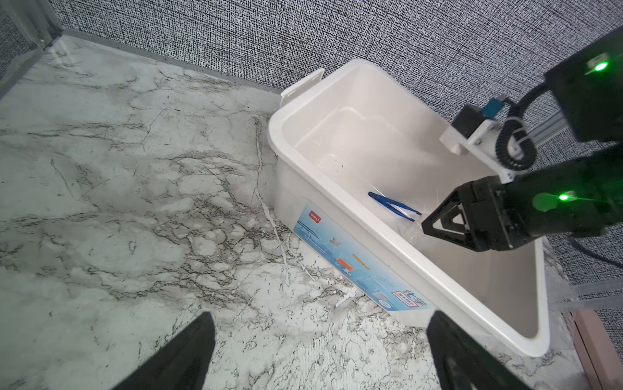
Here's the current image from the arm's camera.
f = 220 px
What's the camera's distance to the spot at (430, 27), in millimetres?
Approx. 448 mm.
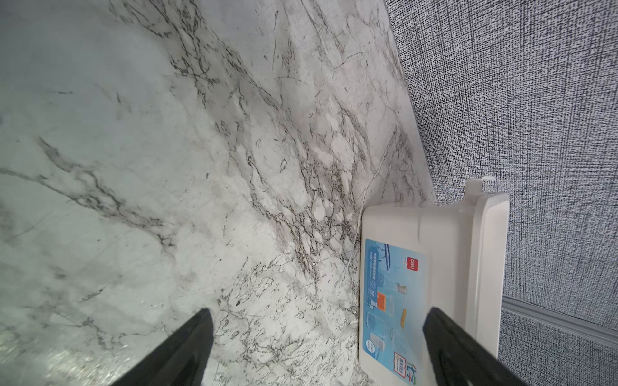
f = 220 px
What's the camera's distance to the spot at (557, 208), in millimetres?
Approx. 513 mm.
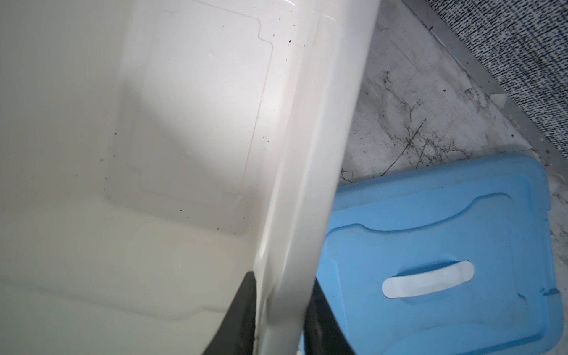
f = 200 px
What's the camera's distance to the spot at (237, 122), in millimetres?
Approx. 242 mm.
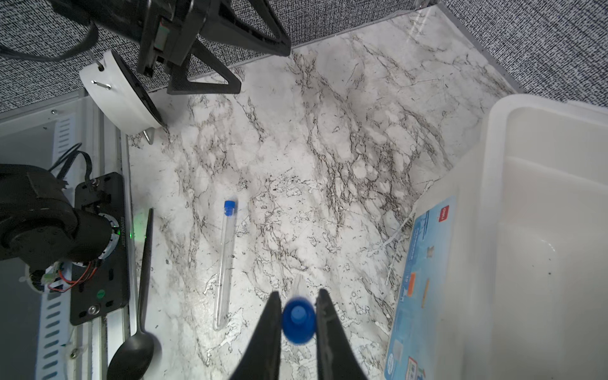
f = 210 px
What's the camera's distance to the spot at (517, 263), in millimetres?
Approx. 287 mm.
